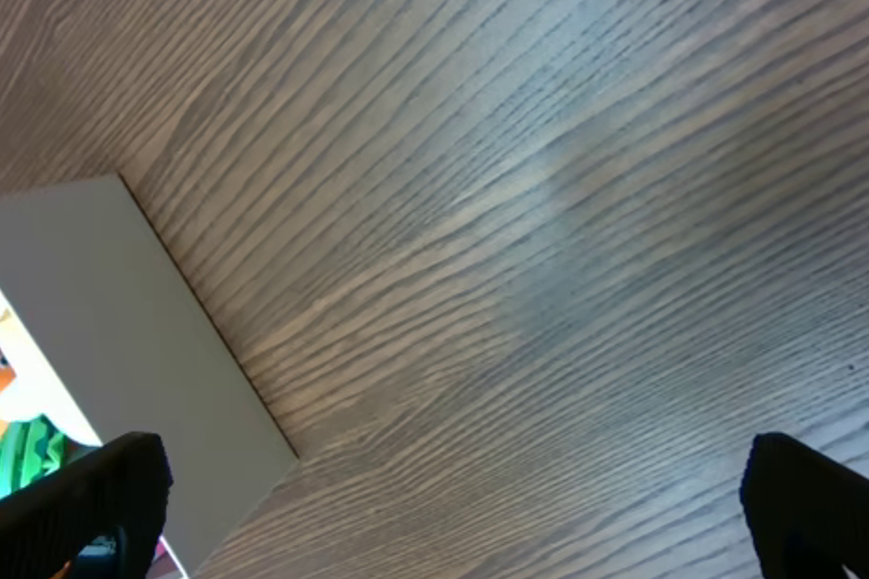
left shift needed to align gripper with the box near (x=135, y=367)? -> Yes.
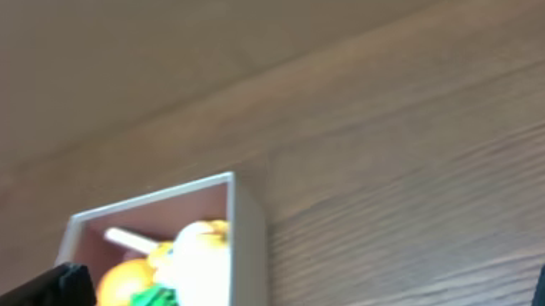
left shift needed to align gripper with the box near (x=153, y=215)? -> Yes.
